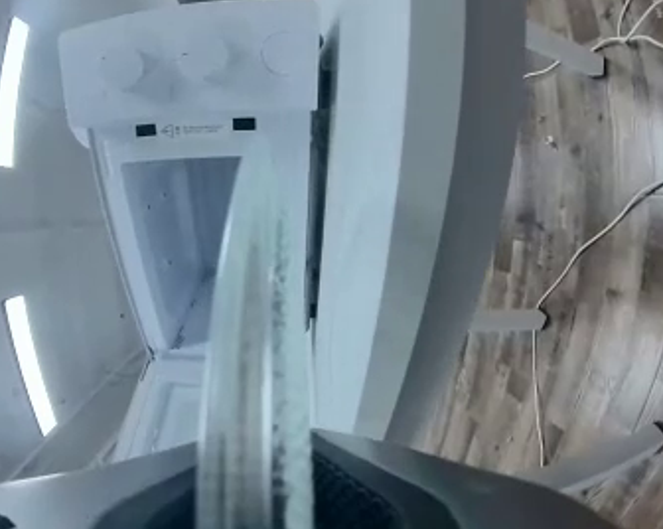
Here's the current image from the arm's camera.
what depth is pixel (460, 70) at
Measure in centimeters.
10
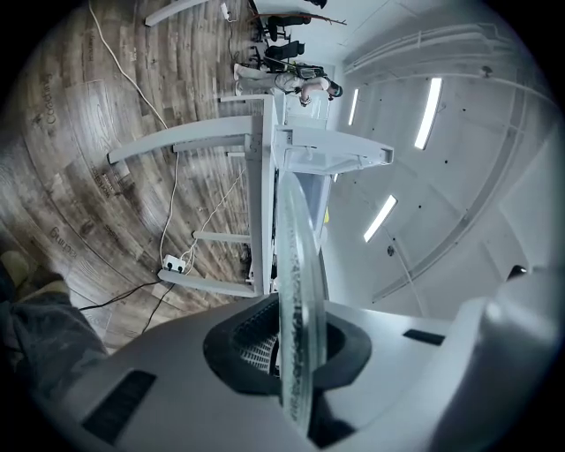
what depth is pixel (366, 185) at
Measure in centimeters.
392
